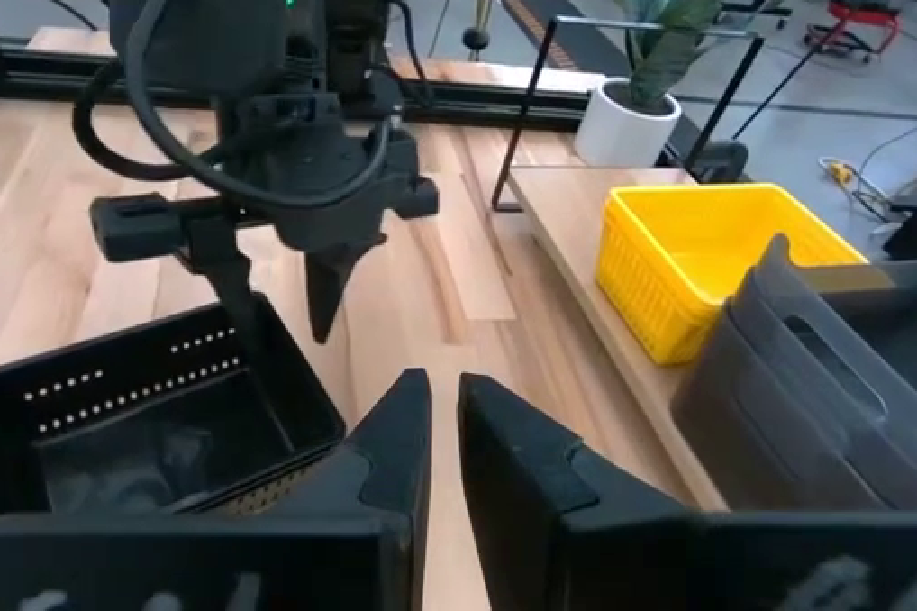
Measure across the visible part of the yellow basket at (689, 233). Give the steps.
Actual size ≈ 15.8 cm
Edge pixels: (609, 298), (791, 197)
Apparent size = √((791 - 609)² + (298 - 197)²) = 208 px
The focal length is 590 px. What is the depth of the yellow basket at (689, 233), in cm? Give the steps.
Distance = focal length × actual size / apparent size = 590 × 15.8 / 208 = 44.8 cm
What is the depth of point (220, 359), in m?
0.373
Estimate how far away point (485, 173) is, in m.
0.618
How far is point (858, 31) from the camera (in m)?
3.998
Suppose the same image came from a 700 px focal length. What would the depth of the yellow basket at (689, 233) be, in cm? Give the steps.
Distance = focal length × actual size / apparent size = 700 × 15.8 / 208 = 53.2 cm
